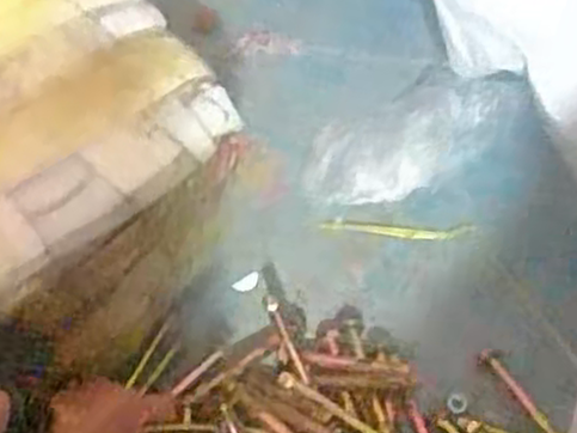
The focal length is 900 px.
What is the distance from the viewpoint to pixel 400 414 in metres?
0.683

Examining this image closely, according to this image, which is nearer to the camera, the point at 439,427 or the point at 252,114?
the point at 439,427

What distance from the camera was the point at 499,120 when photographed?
0.803 m

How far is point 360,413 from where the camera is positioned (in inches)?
26.82

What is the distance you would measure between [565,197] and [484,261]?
3.50 inches

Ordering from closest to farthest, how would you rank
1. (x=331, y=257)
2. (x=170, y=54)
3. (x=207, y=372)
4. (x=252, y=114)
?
(x=170, y=54) < (x=207, y=372) < (x=331, y=257) < (x=252, y=114)

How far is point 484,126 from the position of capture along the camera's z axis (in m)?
0.805

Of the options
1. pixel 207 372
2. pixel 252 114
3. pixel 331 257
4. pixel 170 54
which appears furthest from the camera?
pixel 252 114

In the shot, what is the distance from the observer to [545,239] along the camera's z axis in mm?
762

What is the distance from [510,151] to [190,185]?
1.014ft

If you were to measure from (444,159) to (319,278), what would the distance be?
0.521 feet

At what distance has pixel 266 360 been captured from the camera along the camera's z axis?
72.9 cm

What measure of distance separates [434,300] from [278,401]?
163 millimetres

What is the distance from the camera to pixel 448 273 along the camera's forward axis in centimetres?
77.1

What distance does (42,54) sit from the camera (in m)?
0.643

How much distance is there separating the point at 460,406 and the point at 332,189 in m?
0.227

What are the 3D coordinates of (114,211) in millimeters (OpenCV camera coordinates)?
(-113, -4, 609)

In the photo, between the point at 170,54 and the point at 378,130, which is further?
the point at 378,130

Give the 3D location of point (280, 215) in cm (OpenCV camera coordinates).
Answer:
(-0.7, -0.1, 80.1)

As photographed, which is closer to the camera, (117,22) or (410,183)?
(117,22)

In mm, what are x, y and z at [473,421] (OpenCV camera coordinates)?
(142, 157, 682)

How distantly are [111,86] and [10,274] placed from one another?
140 millimetres

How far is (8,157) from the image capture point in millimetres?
606
